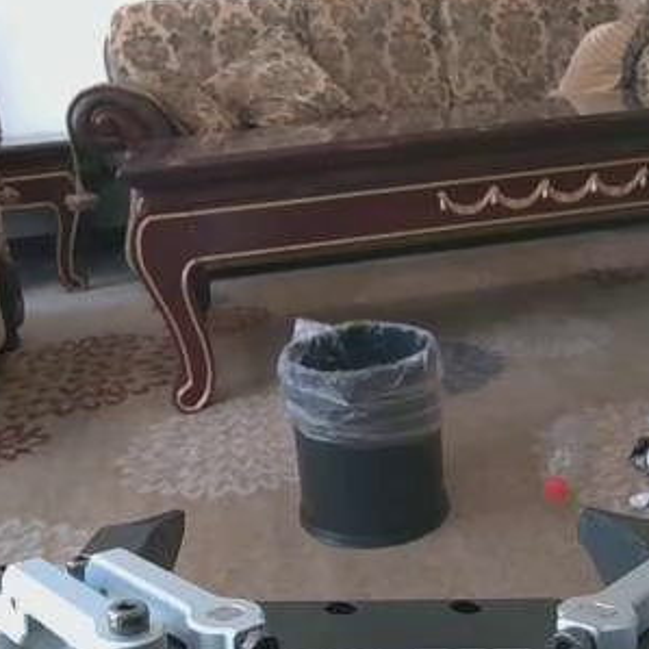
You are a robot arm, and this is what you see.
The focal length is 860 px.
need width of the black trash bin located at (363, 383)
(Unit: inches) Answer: 7.8 inches
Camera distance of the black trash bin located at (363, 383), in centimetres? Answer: 112.3 centimetres
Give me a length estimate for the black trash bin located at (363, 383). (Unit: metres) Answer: 0.338 metres
